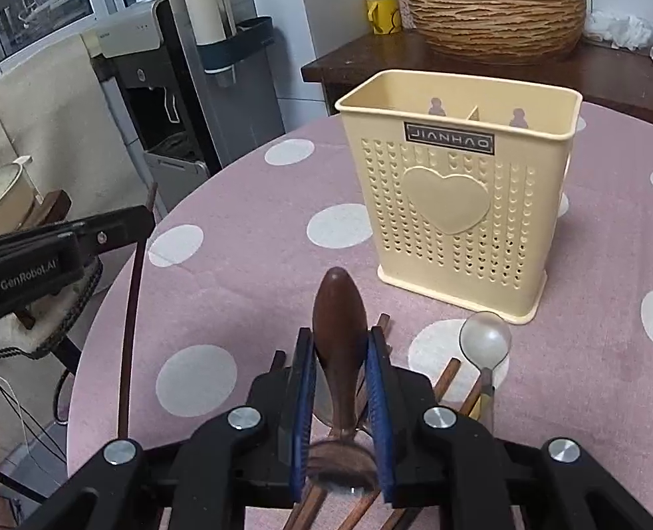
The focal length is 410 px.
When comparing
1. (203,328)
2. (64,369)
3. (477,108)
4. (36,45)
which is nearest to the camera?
(477,108)

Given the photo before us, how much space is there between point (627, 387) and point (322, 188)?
36.0cm

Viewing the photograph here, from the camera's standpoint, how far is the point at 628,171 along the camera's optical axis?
0.359 m

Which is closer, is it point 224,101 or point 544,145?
point 544,145

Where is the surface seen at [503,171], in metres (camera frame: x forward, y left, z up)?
(0.197, -0.094, 0.048)

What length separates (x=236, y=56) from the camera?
0.770m

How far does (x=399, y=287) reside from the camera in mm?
322

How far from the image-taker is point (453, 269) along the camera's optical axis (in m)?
0.278

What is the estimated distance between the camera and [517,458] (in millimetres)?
68

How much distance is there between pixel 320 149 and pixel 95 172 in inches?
31.44

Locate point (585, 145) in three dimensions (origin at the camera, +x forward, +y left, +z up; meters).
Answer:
(0.412, -0.317, 0.142)

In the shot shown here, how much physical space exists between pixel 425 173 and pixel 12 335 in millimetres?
699

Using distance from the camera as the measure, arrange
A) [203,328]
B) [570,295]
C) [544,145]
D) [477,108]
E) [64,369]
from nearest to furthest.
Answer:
[544,145] → [477,108] → [570,295] → [203,328] → [64,369]

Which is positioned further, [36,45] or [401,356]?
[36,45]

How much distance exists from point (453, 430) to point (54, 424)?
51.37 inches

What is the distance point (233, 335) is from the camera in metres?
0.325

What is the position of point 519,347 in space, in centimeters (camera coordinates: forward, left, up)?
(25.8, -13.3, -5.9)

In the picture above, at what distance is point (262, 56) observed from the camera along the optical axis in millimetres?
938

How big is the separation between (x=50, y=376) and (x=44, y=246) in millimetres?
1123

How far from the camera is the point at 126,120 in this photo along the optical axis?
3.327 feet

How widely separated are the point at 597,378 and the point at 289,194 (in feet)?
1.185

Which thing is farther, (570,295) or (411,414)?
(570,295)

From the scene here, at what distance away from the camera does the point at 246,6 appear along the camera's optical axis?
835 millimetres
